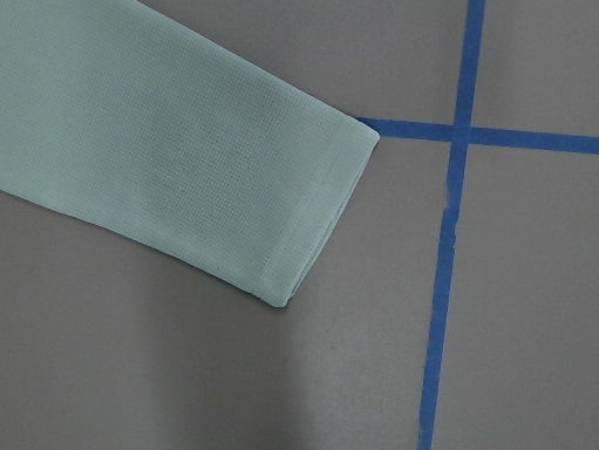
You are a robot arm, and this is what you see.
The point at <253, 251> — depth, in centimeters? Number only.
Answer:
33.6
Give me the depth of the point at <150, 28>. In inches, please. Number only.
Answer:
12.8
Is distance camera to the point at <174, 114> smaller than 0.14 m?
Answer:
No.
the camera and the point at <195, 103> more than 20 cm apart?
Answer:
Yes.
